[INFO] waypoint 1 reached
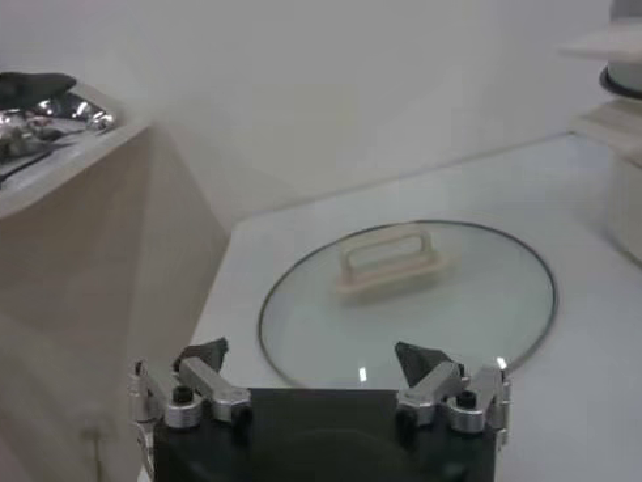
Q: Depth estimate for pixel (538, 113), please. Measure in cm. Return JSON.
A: {"value_cm": 65.2}
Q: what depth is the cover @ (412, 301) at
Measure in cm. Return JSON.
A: {"value_cm": 42.3}
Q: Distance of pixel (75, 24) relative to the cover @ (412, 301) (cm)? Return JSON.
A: {"value_cm": 60.9}
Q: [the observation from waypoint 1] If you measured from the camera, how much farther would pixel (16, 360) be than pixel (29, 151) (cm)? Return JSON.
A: {"value_cm": 31.2}
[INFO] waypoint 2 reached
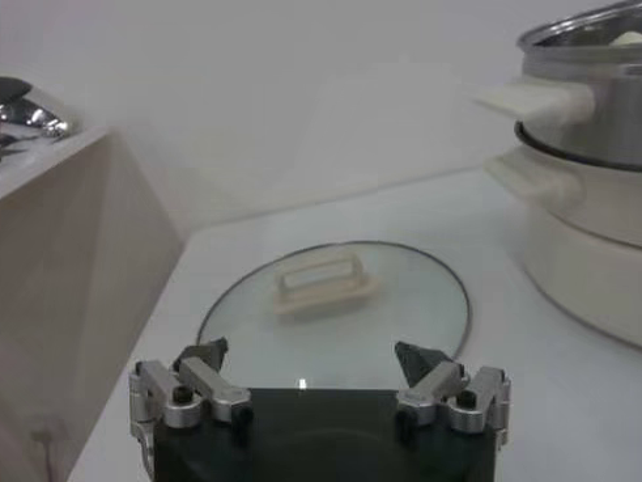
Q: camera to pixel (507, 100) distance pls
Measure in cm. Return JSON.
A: {"value_cm": 31.3}
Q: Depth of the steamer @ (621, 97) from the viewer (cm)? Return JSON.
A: {"value_cm": 26.8}
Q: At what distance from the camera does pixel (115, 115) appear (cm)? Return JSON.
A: {"value_cm": 65.6}
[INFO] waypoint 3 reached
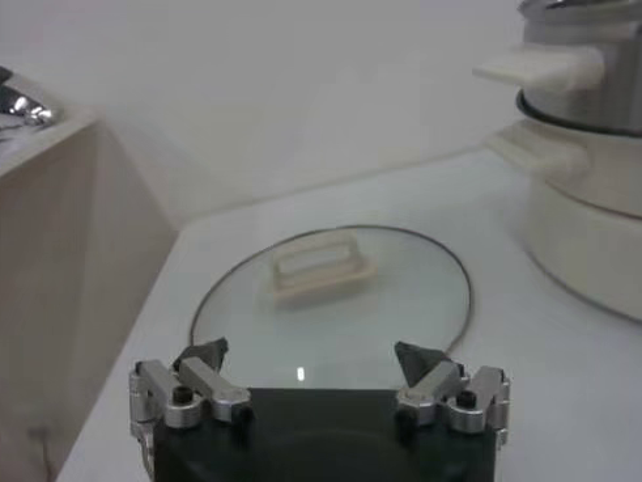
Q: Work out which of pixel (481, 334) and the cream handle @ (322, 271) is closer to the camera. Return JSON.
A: {"value": "pixel (481, 334)"}
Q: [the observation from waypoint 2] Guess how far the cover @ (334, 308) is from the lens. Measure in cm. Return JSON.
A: {"value_cm": 46.2}
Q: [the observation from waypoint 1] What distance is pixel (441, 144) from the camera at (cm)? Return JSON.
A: {"value_cm": 67.6}
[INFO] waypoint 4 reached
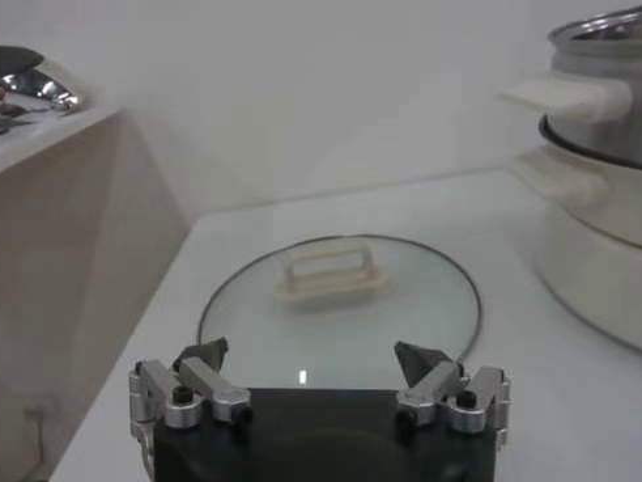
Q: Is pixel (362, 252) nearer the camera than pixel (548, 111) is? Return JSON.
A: {"value": false}
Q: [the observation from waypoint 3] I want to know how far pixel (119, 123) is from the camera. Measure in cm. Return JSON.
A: {"value_cm": 65.0}
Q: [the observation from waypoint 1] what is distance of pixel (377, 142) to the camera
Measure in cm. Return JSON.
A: {"value_cm": 67.5}
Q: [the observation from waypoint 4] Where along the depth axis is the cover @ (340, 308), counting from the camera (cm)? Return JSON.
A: {"value_cm": 44.3}
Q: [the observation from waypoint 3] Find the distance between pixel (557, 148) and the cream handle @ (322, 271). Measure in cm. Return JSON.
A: {"value_cm": 22.2}
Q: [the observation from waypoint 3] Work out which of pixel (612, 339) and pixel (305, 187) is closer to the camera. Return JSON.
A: {"value": "pixel (612, 339)"}
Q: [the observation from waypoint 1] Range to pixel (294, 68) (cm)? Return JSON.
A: {"value_cm": 62.7}
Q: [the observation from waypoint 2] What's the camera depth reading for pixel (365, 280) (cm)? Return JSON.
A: {"value_cm": 44.0}
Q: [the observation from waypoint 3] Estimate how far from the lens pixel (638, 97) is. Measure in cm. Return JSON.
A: {"value_cm": 25.7}
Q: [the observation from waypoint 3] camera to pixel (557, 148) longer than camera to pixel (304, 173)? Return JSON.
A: {"value": false}
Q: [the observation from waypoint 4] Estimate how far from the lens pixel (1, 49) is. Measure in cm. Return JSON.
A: {"value_cm": 57.2}
